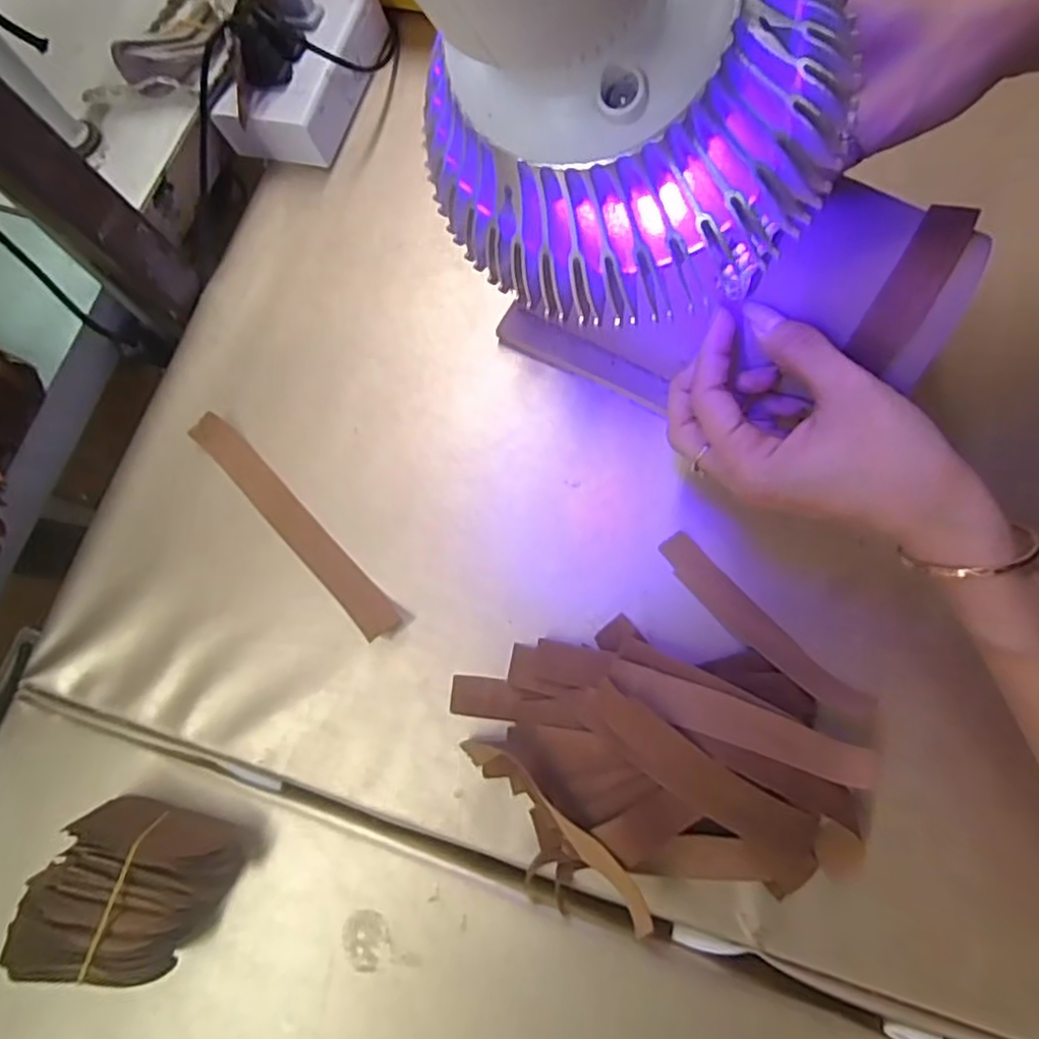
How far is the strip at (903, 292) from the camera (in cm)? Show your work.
Edge pixels: (962, 206), (864, 368)
Real size ~ 7.8 cm
Size in the image = sqrt((962 - 864)**2 + (368 - 206)**2) = 189 px
Focal length ~ 690 px
Depth = focal length * real size / size in the image = 690 * 7.8 / 189 = 28.5 cm
